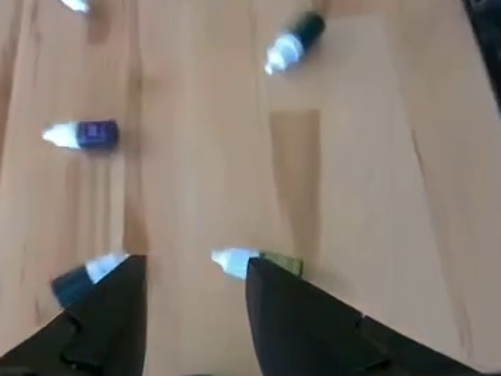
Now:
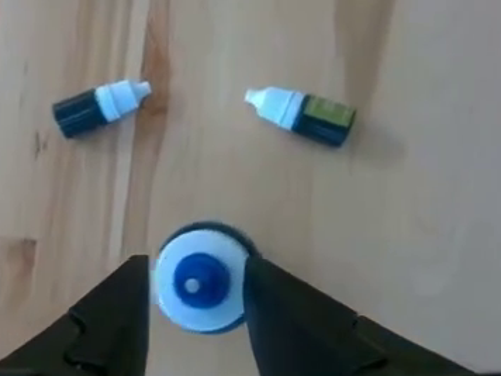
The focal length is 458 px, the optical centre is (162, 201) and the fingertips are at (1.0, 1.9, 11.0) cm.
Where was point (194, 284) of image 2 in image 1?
out of view
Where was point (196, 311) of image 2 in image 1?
out of view
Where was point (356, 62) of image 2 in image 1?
[299, 216]
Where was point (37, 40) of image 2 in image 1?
[33, 223]
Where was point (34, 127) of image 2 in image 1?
[34, 298]
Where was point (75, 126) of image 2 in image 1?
[70, 296]
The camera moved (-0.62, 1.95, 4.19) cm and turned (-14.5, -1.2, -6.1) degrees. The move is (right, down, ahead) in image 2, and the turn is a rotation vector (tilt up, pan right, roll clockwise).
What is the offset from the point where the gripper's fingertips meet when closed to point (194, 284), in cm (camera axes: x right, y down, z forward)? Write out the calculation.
Match in image 1: out of view, so can't triangulate
Estimated depth ≈ 11.2 cm
Right of the camera = (x − centre x) × depth ÷ focal length = (194 − 162) × 11.2 ÷ 458 = 0.8 cm
Down from the camera = (y − centre y) × depth ÷ focal length = (284 − 201) × 11.2 ÷ 458 = 2.0 cm
From the fingertips = (right, down, depth) − fingertips = (0.8, 2.0, 11.2) − (1.0, 1.9, 11.0) = (-0.2, 0.1, 0.2) cm
Would the fingertips close on that exact spot? yes
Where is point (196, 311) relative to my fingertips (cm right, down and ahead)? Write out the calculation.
Match in image 1: out of view, so can't triangulate
Estimated depth ≈ 11.2 cm
Right of the camera = (x − centre x) × depth ÷ focal length = (196 − 162) × 11.2 ÷ 458 = 0.8 cm
Down from the camera = (y − centre y) × depth ÷ focal length = (311 − 201) × 11.2 ÷ 458 = 2.7 cm
From the fingertips = (right, down, depth) − fingertips = (0.8, 2.7, 11.2) − (1.0, 1.9, 11.0) = (-0.2, 0.8, 0.2) cm
Would the fingertips close on that exact spot? yes
